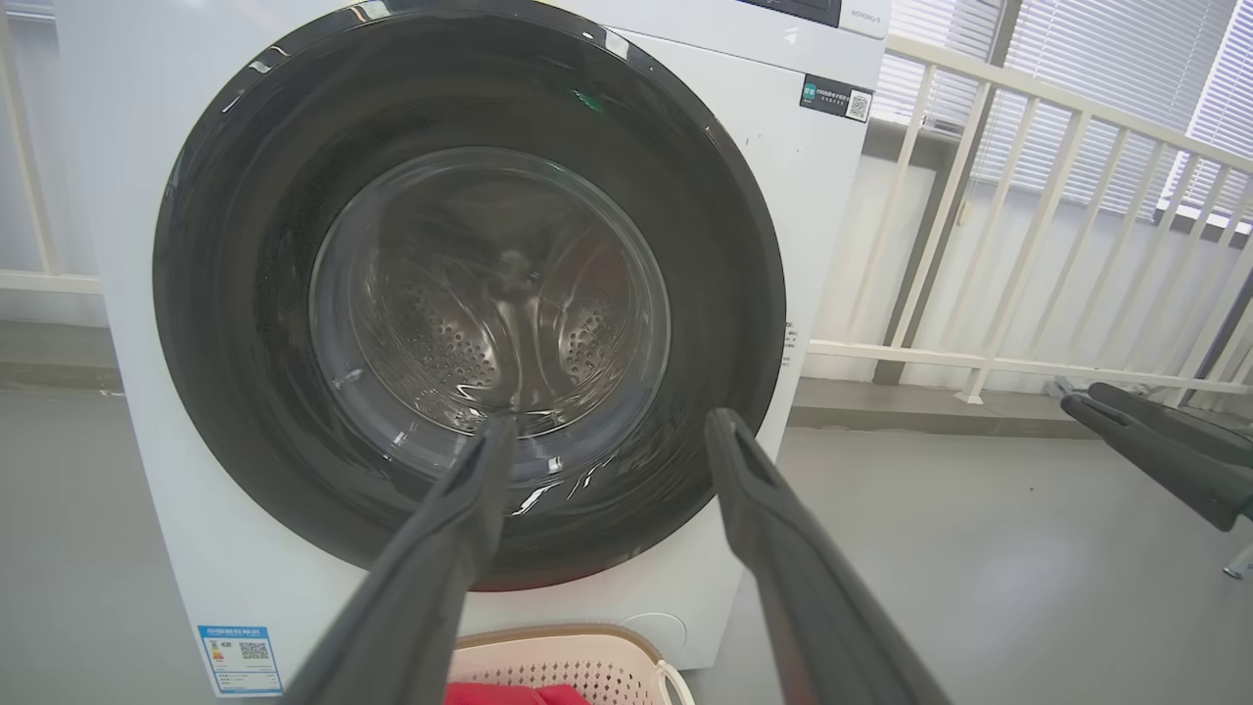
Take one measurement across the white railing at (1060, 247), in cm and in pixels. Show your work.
Real size ≈ 84.4 cm
Edge pixels: (1028, 372), (1098, 104)
Size in the image = √((1098 − 1028)² + (372 − 104)²) = 277 px
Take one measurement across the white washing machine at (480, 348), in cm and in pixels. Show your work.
Real size ≈ 58.2 cm
Edge pixels: (116, 348), (803, 348)
Size in the image = 803 − 116 = 687 px
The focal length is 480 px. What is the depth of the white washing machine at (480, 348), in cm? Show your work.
Distance = focal length × real size / size in the image = 480 × 58.2 / 687 = 40.7 cm
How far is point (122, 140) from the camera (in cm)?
31.2
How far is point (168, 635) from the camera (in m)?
0.53
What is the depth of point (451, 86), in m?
0.33
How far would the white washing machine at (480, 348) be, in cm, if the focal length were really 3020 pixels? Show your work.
Distance = focal length × real size / size in the image = 3020 × 58.2 / 687 = 255.8 cm
